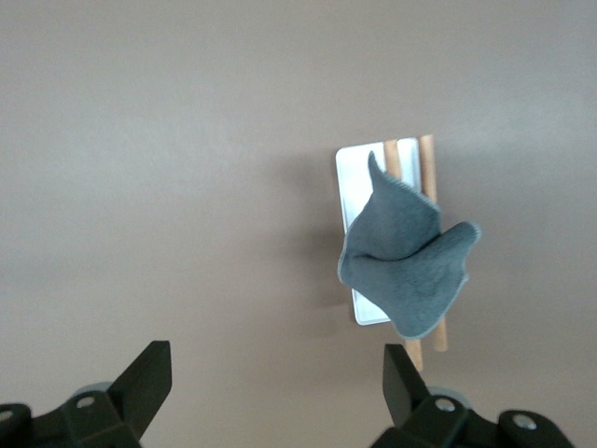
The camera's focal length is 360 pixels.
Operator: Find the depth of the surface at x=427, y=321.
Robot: Approx. 36.9 cm.
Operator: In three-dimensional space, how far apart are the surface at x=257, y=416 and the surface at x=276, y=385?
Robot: Approx. 5.7 cm.
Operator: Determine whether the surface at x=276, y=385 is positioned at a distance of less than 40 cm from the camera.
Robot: No.
